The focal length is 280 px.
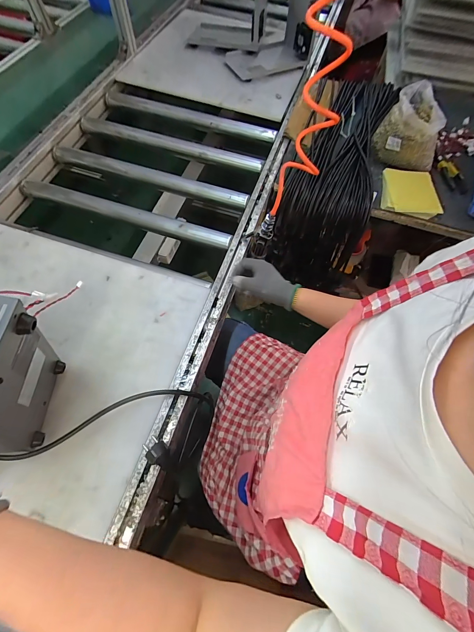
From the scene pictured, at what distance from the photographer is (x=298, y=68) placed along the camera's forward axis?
1.035 metres

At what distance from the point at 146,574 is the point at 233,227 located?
3.575 feet

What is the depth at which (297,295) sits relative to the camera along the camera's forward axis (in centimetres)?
51.5

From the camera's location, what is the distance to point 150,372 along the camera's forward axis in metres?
0.533

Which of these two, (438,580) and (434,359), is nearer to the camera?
(438,580)

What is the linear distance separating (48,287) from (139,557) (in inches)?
21.50

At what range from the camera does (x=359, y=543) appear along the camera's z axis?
0.176 meters

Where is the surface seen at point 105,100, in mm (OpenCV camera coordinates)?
(-439, -718, 933)

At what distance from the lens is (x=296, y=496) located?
23.7 cm

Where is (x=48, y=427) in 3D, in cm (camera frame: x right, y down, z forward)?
(-32.7, 19.3, 48.6)

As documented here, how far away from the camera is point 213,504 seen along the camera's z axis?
0.602 meters

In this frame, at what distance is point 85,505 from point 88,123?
3.282ft

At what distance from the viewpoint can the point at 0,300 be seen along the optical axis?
29.7 centimetres

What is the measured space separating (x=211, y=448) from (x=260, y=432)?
0.210 metres

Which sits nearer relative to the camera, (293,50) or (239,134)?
(239,134)

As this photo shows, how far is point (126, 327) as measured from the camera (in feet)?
1.907

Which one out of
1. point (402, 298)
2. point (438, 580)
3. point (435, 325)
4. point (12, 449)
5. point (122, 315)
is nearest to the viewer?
point (438, 580)

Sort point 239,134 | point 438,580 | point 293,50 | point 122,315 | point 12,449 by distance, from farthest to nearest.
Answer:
point 293,50, point 239,134, point 122,315, point 12,449, point 438,580

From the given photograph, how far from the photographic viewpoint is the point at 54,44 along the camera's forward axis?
1015 millimetres

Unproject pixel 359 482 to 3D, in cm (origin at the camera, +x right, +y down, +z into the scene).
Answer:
(8.8, 12.0, 20.2)

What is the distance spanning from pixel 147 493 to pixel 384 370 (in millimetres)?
417

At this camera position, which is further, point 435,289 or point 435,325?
point 435,289

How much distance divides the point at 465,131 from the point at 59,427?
1.380m
